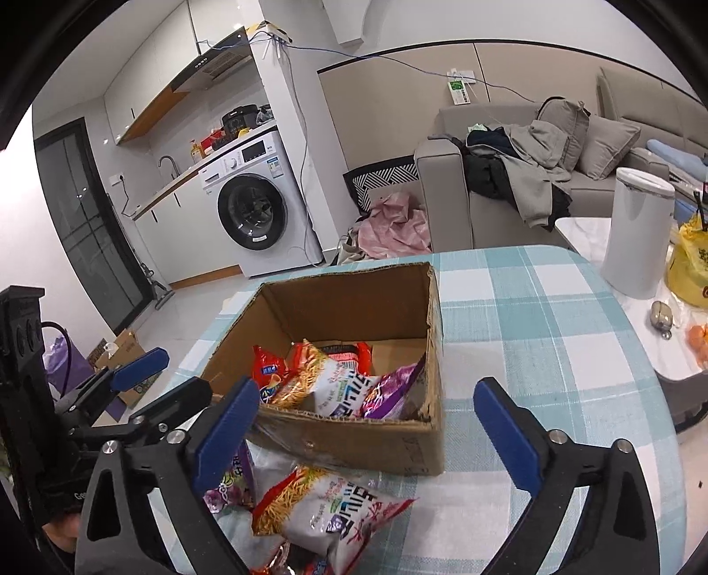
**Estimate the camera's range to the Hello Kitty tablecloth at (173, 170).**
This photo doesn't show any Hello Kitty tablecloth.

